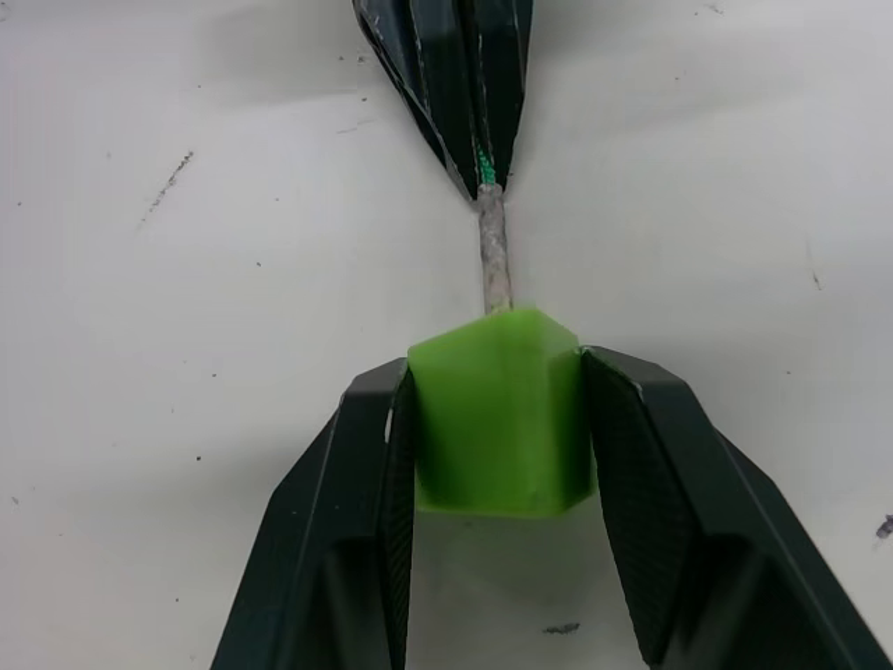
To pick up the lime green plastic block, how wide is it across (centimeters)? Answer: About 2.7 centimeters
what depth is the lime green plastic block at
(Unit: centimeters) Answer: About 7.9 centimeters
